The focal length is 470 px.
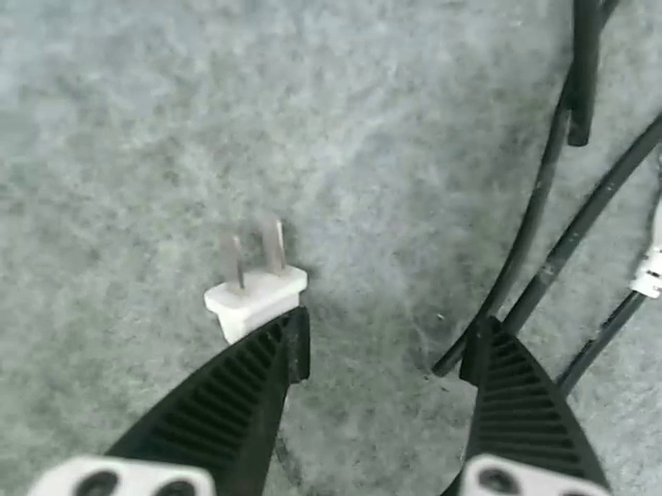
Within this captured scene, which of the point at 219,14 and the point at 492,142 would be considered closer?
the point at 219,14

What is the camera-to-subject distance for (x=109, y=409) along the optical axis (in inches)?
4.99

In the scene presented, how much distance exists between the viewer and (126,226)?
0.114 m

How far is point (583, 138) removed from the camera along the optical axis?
0.140m

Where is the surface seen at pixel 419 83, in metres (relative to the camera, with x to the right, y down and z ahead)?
(0.021, -0.043, 0.122)

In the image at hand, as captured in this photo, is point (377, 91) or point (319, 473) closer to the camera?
point (377, 91)

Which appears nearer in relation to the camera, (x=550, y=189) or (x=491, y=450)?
(x=491, y=450)

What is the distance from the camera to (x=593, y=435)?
185mm

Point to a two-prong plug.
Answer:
(253, 291)

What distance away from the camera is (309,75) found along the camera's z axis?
11.4 centimetres

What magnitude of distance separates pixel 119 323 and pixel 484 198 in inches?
4.19

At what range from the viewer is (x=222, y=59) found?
108 mm

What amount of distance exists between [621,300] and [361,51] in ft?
0.413

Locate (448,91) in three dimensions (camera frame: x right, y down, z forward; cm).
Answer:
(2.9, -4.2, 12.5)

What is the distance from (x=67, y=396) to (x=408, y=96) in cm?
11.9

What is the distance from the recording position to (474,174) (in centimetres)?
13.5

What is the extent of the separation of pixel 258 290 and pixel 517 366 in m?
0.066

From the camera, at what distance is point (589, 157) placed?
0.144 metres
